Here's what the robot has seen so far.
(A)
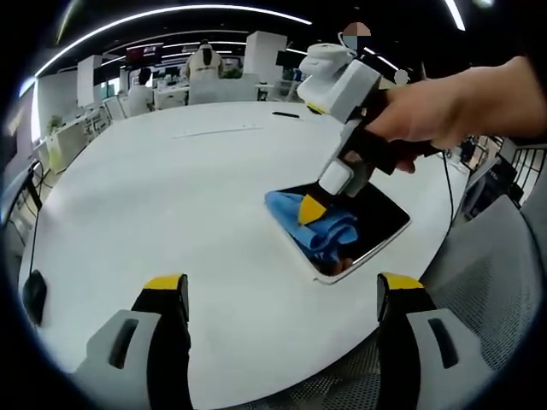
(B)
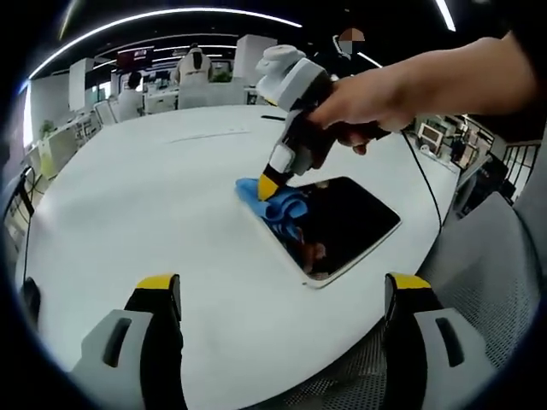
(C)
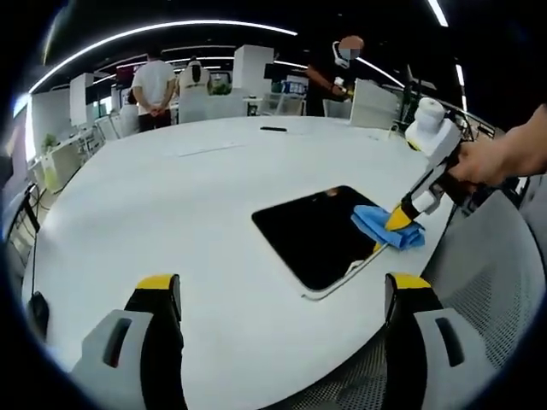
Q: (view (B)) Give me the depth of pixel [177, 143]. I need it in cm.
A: 52.8
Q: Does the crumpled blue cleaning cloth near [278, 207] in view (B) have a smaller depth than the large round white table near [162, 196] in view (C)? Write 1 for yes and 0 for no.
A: 1
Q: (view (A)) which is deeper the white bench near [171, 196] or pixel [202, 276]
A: white bench near [171, 196]
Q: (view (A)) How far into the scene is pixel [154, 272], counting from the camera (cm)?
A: 16.9
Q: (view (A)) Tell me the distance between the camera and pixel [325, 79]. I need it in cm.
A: 12.9
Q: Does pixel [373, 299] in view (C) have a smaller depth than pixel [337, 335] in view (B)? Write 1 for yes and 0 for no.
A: 0
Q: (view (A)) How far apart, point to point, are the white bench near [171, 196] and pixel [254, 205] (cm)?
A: 15.5
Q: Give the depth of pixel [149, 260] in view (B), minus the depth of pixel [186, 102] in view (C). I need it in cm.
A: -86.9
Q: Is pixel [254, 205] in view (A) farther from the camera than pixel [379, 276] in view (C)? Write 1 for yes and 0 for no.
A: 1
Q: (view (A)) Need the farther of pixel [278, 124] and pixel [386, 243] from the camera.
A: pixel [278, 124]
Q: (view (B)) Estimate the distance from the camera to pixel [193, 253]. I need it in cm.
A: 20.5
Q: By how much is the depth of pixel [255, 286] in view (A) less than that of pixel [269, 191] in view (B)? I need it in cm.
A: 6.9
